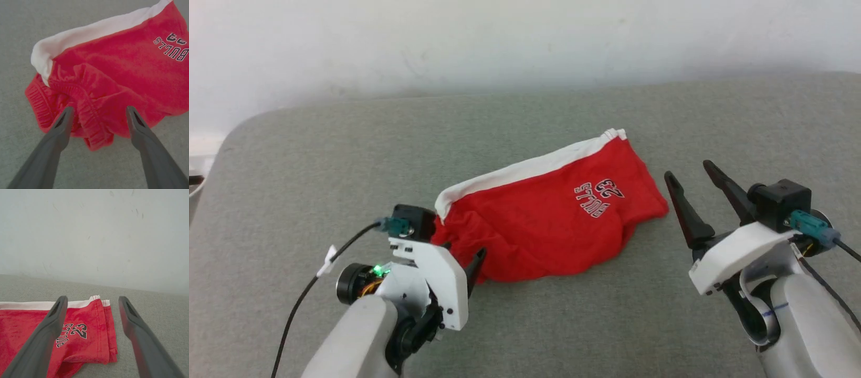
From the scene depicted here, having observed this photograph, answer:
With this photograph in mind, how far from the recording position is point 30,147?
0.462ft

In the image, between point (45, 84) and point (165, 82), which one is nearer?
point (45, 84)

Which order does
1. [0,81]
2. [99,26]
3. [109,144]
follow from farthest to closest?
1. [99,26]
2. [0,81]
3. [109,144]

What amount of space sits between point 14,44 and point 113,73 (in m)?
0.14

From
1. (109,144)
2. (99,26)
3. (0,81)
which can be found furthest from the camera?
(99,26)

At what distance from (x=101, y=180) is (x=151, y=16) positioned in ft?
0.88

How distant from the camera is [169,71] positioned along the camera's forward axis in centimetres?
17.9

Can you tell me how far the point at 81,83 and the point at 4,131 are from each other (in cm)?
9.6

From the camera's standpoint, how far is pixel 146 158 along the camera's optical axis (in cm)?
6.6

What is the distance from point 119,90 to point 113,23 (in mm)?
132

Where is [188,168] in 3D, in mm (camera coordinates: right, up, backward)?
(125, -99, -162)

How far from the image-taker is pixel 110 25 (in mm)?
201

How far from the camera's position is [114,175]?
0.14 metres

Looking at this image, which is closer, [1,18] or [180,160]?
[180,160]

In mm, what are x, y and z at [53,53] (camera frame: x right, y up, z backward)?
(-46, 47, -150)

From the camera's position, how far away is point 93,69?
136 mm

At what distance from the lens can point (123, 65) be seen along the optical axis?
0.17m

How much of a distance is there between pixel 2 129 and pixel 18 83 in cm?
5.4

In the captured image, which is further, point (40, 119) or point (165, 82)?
point (165, 82)

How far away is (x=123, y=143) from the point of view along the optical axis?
15.5cm

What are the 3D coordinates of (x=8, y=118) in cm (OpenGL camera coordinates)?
(-9.4, -2.6, -14.8)

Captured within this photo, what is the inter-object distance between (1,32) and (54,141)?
0.20 metres

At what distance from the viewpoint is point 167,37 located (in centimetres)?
21.7
